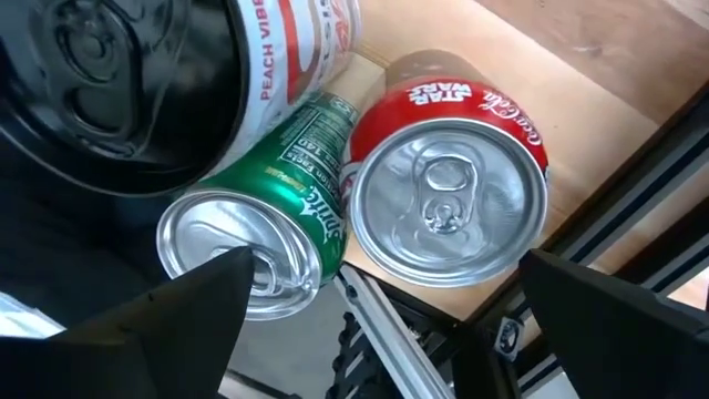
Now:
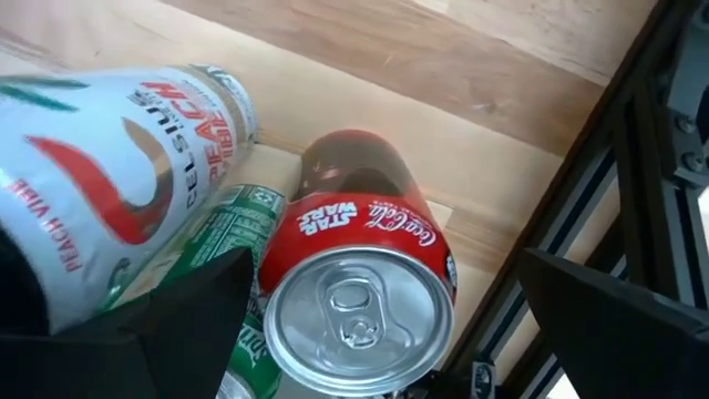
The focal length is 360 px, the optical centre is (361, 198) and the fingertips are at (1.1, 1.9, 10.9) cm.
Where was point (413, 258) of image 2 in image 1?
[520, 148]
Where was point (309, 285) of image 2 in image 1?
[408, 155]
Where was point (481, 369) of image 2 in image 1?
[509, 326]
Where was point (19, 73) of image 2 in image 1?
out of view
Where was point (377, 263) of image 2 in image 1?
[481, 147]
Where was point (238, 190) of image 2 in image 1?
[319, 94]
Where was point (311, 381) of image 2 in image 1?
[379, 259]
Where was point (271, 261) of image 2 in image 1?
[372, 125]
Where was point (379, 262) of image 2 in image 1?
[484, 146]
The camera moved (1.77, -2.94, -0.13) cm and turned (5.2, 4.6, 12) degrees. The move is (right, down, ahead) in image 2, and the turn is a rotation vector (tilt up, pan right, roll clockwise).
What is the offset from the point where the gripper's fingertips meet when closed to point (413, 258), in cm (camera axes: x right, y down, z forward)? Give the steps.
Match in image 1: (520, 148)
Lens distortion: small
With the camera's turn undone = (520, 148) rotated by (-5.2, -4.6, -12) degrees = (475, 154)
Shift in y = 154 − 258 = -104 px
Pixels from centre = 154 − 198 = -44 px
Depth = (focal length × move down − pixels from centre × move ahead) ÷ shift = (360 × (-2.94) − (-44) × (-0.13)) ÷ (-104) = (-1058.4 − 5.72) ÷ (-104) = -1064.12 ÷ (-104) = 10.2 cm
Right of the camera = (x − centre x) × depth ÷ focal length = (413 − 361) × 10.2 ÷ 360 = 1.5 cm
Down from the camera = (y − centre y) × depth ÷ focal length = (258 − 198) × 10.2 ÷ 360 = 1.7 cm
From the fingertips = (right, down, depth) − fingertips = (1.5, 1.7, 10.2) − (1.1, 1.9, 10.9) = (0.4, -0.2, -0.7) cm
Would the fingertips close on that exact spot? yes
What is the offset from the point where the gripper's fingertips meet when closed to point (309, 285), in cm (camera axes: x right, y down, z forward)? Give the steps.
Match in image 1: (408, 155)
Lens distortion: small
With the camera's turn undone = (408, 155) rotated by (-5.2, -4.6, -12) degrees = (372, 182)
Shift in y = 182 − 285 = -103 px
Pixels from centre = 182 − 198 = -16 px
Depth = (focal length × move down − pixels from centre × move ahead) ÷ shift = (360 × (-2.94) − (-16) × (-0.13)) ÷ (-103) = (-1058.4 − 2.08) ÷ (-103) = -1060.48 ÷ (-103) = 10.3 cm
Right of the camera = (x − centre x) × depth ÷ focal length = (309 − 361) × 10.3 ÷ 360 = -1.5 cm
Down from the camera = (y − centre y) × depth ÷ focal length = (285 − 198) × 10.3 ÷ 360 = 2.5 cm
From the fingertips = (right, down, depth) − fingertips = (-1.5, 2.5, 10.3) − (1.1, 1.9, 10.9) = (-2.6, 0.6, -0.6) cm
Would the fingertips close on that exact spot? maybe
